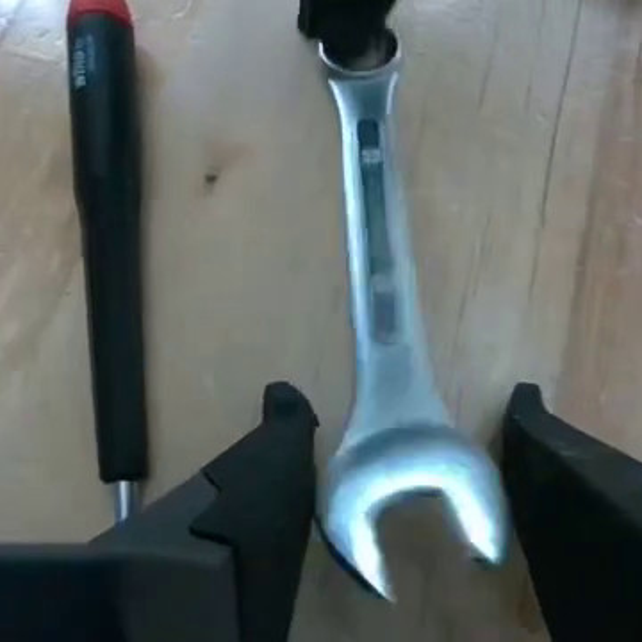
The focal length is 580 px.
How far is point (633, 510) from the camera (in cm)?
6.5
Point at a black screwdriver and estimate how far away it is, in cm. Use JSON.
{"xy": [106, 250], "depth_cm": 10.9}
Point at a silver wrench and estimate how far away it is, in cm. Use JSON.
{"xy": [371, 268], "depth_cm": 11.1}
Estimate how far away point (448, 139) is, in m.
0.12
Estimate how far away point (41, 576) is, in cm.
3.5
